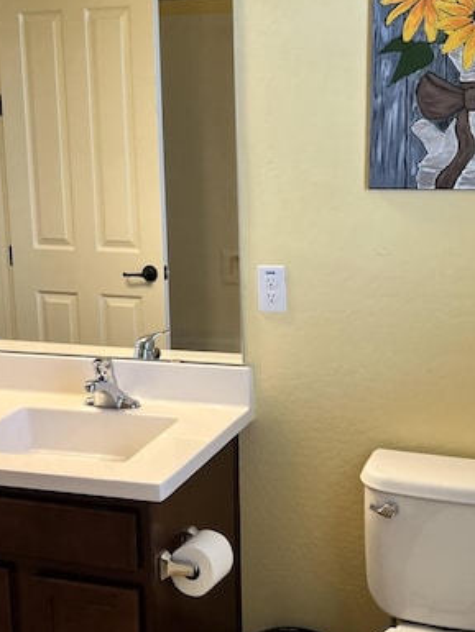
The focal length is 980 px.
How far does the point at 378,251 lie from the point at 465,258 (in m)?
0.21

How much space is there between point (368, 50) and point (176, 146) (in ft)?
1.76

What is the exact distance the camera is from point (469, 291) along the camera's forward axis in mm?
2312

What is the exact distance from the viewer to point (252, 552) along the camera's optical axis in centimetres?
264

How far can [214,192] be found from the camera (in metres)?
2.47

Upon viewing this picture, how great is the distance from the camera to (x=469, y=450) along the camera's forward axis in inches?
94.0

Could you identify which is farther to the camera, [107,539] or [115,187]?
[115,187]

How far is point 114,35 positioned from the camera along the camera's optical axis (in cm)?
247

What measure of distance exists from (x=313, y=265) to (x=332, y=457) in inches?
19.6

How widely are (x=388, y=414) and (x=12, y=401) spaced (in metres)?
0.99

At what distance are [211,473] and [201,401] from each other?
227mm

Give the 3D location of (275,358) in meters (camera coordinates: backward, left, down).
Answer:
(-2.51, -0.10, 0.11)

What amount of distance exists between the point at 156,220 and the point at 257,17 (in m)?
0.57

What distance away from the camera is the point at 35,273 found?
266cm

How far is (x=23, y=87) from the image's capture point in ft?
8.43

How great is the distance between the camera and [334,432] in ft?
8.18

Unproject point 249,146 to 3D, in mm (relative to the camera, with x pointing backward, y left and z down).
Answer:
(-2421, -29, -419)

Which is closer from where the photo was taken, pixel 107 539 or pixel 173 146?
pixel 107 539

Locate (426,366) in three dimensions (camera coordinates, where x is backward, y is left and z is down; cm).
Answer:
(-239, -46, 12)

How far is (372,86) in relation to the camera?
2.29 metres
